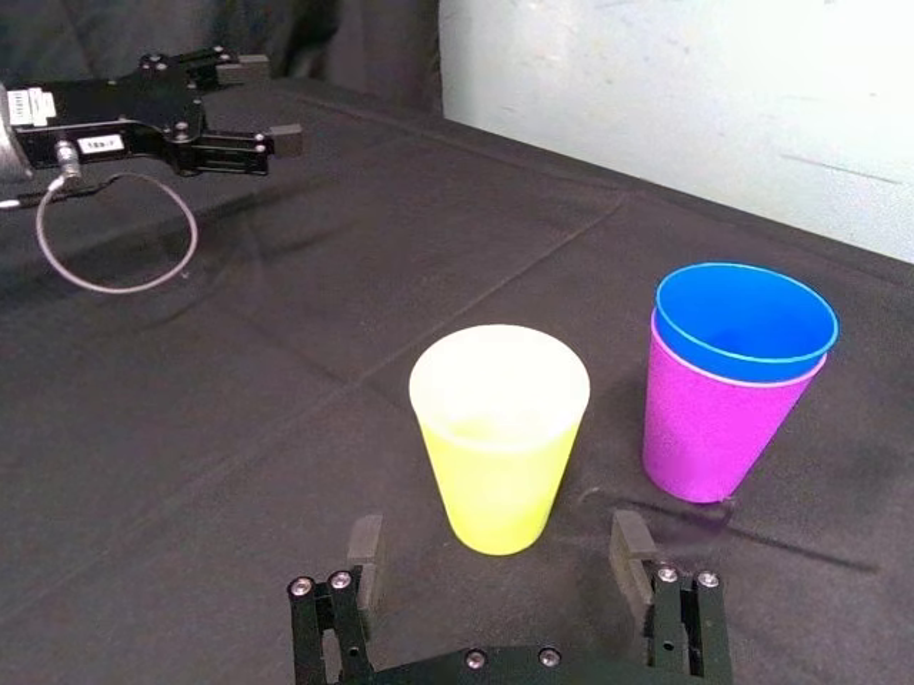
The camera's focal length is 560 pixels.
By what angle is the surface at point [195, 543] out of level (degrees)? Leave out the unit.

0

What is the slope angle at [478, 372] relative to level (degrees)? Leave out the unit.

78

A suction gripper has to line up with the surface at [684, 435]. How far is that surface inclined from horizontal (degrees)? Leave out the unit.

84

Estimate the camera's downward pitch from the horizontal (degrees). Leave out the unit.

40

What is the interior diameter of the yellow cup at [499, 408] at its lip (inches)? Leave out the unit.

2.3

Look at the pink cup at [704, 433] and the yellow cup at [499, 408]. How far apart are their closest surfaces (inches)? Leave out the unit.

1.3

